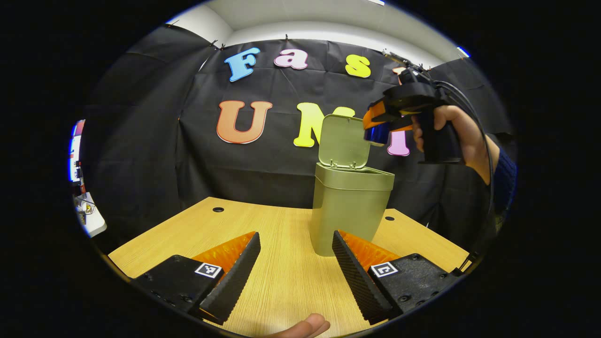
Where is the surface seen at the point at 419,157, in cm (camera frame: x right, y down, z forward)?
(76.8, -11.4, 72.4)

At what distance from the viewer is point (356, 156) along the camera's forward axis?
46.9 cm

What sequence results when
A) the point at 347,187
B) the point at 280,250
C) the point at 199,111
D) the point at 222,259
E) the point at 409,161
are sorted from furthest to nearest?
the point at 409,161
the point at 199,111
the point at 280,250
the point at 347,187
the point at 222,259

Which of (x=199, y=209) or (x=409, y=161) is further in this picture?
(x=409, y=161)

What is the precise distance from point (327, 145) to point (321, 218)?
25.5cm

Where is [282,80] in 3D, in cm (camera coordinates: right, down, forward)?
(-9.2, -58.9, 69.9)

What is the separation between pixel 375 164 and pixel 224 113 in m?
0.88

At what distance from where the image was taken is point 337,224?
322 mm

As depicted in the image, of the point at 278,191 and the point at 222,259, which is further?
the point at 278,191

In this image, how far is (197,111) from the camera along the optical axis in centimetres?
63.4

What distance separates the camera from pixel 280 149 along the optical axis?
0.72 m

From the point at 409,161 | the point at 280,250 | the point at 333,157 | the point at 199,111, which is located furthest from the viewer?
the point at 409,161

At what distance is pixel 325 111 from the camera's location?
2.410ft

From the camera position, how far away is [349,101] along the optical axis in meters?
0.74

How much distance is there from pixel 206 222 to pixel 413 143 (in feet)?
3.79

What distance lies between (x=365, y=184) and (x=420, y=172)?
30.01 inches

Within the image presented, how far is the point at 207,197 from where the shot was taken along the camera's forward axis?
670 mm

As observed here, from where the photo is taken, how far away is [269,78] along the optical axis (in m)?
0.69

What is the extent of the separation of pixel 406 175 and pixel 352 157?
1.852ft

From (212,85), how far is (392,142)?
43.93 inches

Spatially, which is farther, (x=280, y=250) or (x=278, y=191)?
(x=278, y=191)

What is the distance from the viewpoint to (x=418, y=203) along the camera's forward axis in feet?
2.34

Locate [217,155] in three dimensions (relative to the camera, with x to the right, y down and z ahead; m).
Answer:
(-0.411, -0.099, 0.678)
